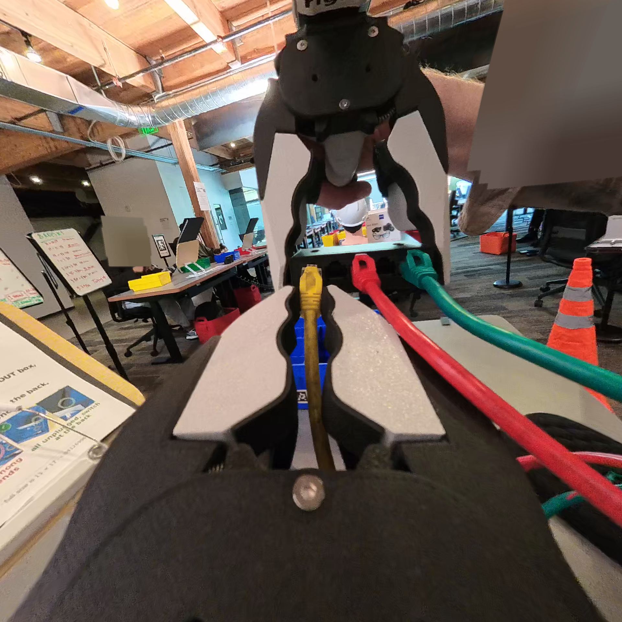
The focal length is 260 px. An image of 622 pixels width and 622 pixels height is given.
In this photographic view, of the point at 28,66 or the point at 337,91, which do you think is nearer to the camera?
the point at 337,91

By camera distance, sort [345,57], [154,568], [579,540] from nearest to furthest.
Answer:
[154,568]
[345,57]
[579,540]

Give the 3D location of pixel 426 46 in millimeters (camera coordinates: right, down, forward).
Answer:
(1422, -3256, 3212)

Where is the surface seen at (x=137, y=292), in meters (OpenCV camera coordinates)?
(-1.552, -0.170, 2.339)

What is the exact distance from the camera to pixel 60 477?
0.190m

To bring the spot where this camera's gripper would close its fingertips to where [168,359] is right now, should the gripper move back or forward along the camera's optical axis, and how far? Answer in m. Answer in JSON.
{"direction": "forward", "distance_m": 2.352}

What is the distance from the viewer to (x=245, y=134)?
401.6 cm

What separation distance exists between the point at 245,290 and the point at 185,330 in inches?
35.86

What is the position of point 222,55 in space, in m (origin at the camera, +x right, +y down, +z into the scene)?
(-1.076, -3.098, 3.168)

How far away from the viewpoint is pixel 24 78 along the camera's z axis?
7.799 feet

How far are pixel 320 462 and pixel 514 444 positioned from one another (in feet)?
1.137

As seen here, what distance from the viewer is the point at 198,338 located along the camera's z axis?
9.740 feet

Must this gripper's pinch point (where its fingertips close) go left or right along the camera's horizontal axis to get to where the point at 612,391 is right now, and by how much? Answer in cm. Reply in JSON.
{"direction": "right", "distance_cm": 6.9}

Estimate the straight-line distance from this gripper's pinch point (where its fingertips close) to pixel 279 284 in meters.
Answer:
0.030

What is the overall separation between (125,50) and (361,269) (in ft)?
16.406

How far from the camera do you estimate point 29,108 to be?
3765 mm

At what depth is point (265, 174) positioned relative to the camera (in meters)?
0.159

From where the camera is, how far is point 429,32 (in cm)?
281.2

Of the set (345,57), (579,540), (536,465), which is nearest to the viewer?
(345,57)

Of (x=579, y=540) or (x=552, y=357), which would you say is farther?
(x=579, y=540)

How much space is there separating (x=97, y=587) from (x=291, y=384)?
0.161 ft

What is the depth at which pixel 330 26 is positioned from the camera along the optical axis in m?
0.148

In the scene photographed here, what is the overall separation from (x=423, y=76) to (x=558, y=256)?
2.755m

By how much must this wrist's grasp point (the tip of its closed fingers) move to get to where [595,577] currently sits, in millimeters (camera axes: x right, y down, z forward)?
(238, 234, 76)

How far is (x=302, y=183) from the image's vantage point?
158mm

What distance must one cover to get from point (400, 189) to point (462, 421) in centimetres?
15.3

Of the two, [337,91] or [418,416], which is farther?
[337,91]
